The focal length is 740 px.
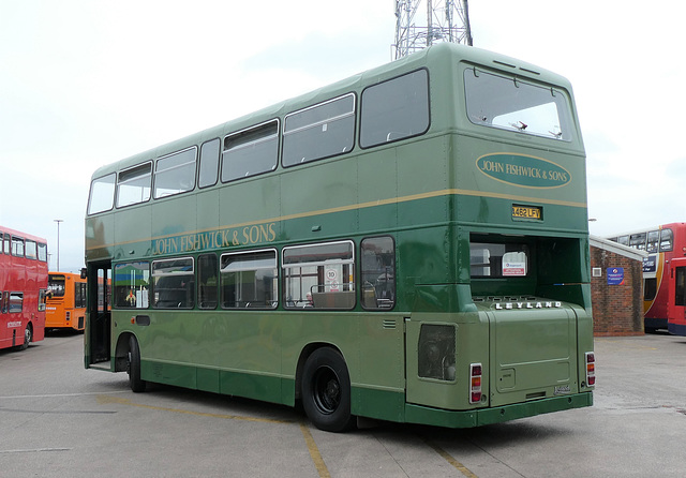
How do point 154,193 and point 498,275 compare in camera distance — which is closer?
point 498,275

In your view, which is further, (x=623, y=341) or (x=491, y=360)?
(x=623, y=341)

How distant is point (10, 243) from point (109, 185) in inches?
404

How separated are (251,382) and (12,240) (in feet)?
51.9

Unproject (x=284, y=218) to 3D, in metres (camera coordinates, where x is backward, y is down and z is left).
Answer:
(-10.06, -0.29, 0.80)

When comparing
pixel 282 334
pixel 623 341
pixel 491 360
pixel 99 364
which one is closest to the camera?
pixel 491 360

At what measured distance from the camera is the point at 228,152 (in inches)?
448

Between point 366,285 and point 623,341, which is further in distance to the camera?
point 623,341

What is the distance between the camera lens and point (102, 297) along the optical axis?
610 inches

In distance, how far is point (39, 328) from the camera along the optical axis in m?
26.2

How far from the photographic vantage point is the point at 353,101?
9.13 m

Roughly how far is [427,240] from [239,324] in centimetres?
405

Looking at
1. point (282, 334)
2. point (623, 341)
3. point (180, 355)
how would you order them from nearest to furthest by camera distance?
point (282, 334) < point (180, 355) < point (623, 341)

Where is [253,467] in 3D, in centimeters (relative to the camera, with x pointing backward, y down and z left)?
(-742, 230, 90)

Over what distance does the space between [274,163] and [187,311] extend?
10.8 feet

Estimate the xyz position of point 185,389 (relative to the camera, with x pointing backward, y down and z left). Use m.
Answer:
(-14.13, 2.89, 3.01)

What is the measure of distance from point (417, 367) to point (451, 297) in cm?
90

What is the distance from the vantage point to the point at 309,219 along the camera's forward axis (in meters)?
9.62

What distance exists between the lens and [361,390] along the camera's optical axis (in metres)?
8.64

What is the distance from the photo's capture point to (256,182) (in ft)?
35.0

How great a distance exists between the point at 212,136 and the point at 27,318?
16.2 metres

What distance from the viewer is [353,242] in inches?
351

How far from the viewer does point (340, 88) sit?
30.8 ft
